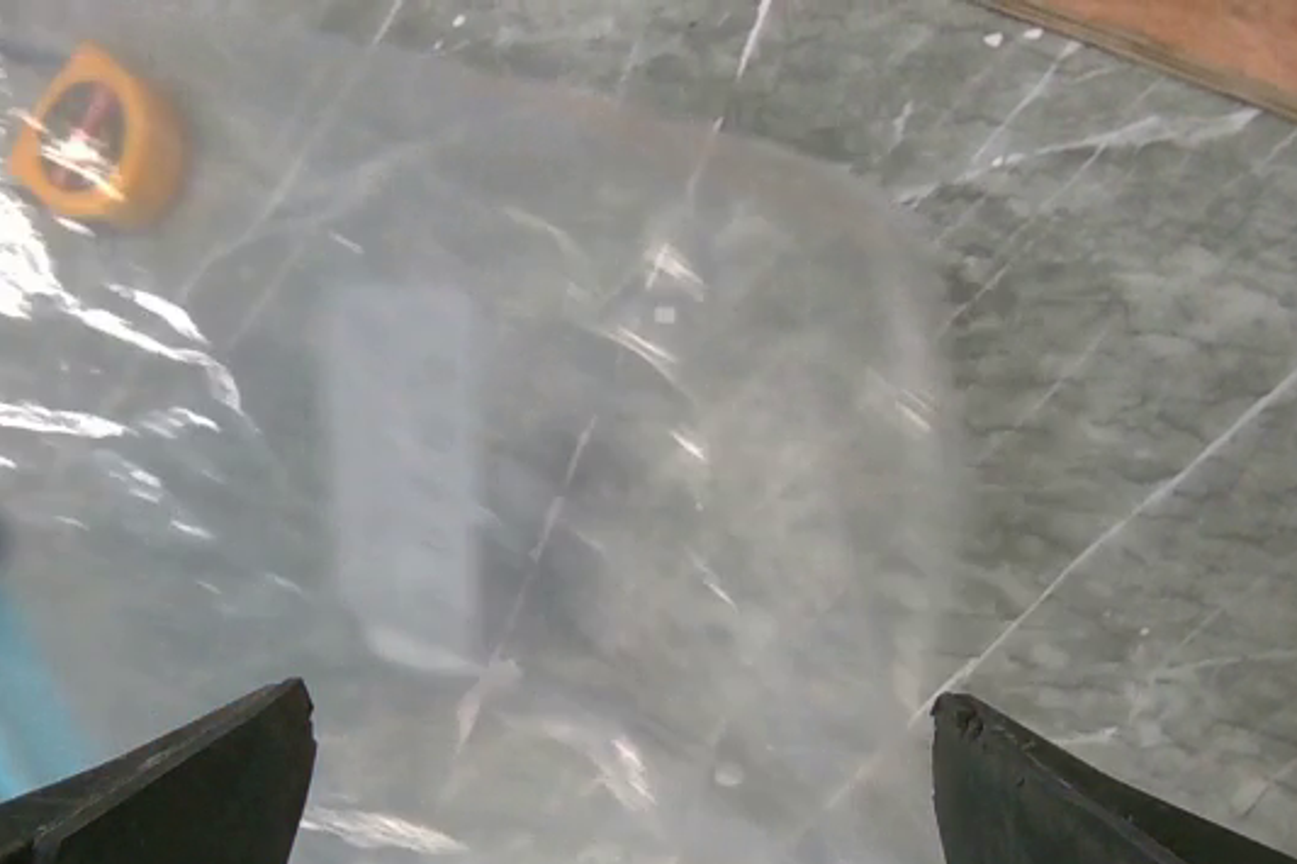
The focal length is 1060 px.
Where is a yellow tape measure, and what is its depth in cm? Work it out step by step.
Position in the image: (93, 159)
Opposite edges: (60, 213), (149, 88)
Apparent size = sqrt((149 - 60)**2 + (213 - 88)**2) = 153 px
True size ~ 6.0 cm
Distance = focal length * true size / apparent size = 1060 * 6.0 / 153 = 41.6 cm
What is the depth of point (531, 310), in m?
0.34
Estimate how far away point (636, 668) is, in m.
0.33
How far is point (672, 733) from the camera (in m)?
0.32
